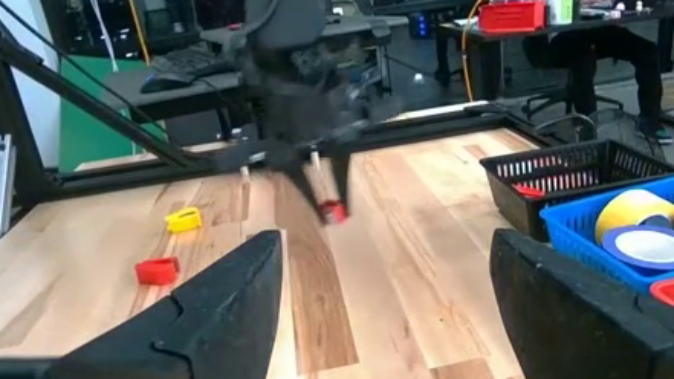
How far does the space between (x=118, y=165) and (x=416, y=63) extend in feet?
10.184

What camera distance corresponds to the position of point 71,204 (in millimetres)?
714

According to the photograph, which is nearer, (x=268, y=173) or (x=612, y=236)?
(x=612, y=236)

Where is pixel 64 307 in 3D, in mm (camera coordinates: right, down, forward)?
(-250, 108, 461)

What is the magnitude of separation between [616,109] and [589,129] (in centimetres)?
264.0

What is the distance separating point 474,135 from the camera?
2.517 feet

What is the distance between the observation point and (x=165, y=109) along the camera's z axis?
3.654 ft

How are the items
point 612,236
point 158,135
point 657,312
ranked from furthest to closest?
point 158,135 → point 612,236 → point 657,312

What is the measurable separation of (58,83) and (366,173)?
0.440m

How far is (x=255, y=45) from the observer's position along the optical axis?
37.4 cm

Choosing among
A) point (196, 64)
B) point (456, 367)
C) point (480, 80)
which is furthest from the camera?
point (480, 80)

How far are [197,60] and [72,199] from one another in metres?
0.639

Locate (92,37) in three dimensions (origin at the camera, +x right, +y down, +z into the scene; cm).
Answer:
(-156.4, -97.4, 313.0)

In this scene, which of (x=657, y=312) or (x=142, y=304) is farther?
(x=142, y=304)

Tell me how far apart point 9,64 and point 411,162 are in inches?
21.80

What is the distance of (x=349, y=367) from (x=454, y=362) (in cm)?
7.2

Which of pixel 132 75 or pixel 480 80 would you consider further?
pixel 480 80

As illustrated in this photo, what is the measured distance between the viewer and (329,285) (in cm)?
44.1

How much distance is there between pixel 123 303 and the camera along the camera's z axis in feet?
1.497

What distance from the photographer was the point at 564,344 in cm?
7.8

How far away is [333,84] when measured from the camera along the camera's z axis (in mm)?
402

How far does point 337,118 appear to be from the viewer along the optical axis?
41.0 centimetres

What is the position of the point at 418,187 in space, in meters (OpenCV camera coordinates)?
(0.101, -0.003, 0.615)
